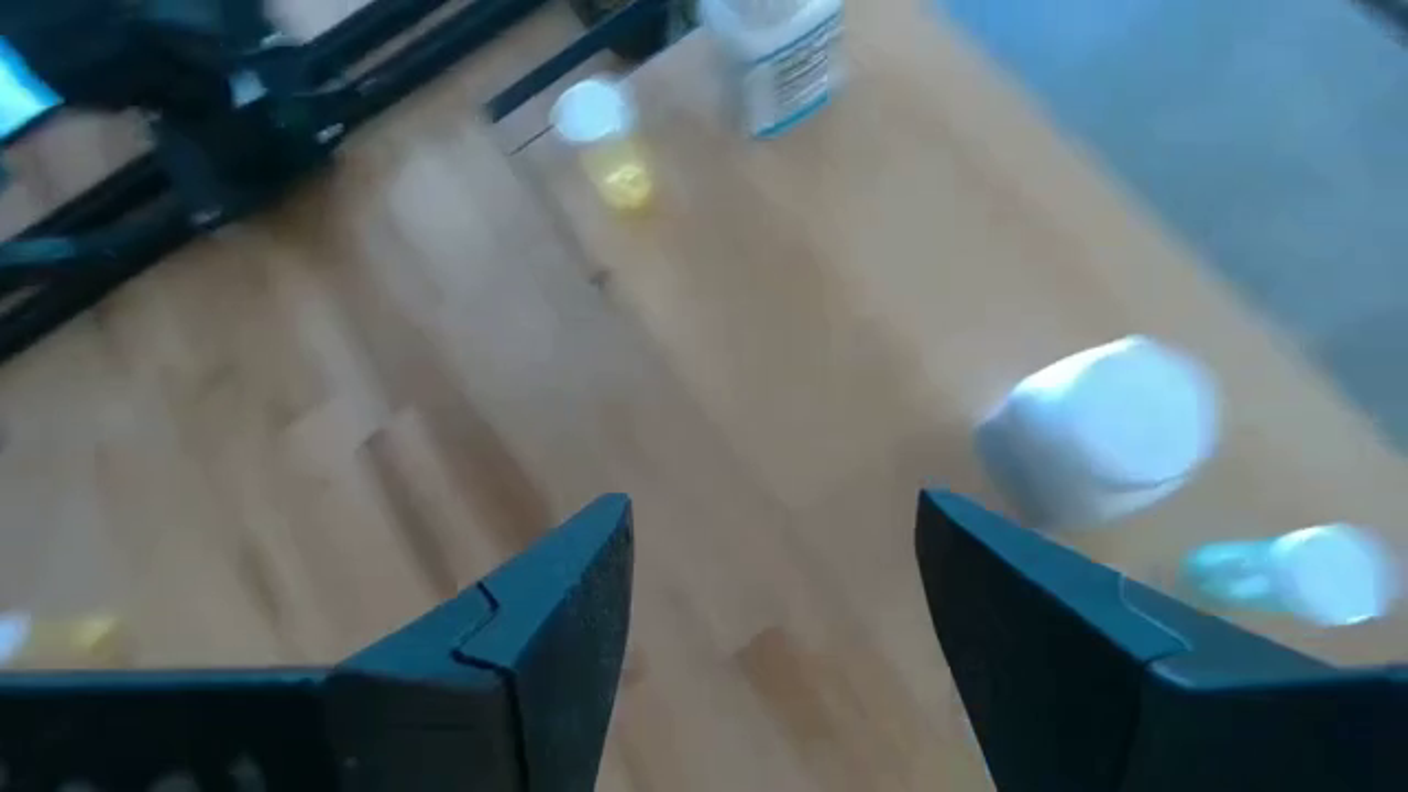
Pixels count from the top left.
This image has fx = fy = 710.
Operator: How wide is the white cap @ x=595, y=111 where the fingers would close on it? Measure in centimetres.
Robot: 3.1 cm
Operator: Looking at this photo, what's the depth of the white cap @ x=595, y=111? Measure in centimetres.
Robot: 26.7 cm
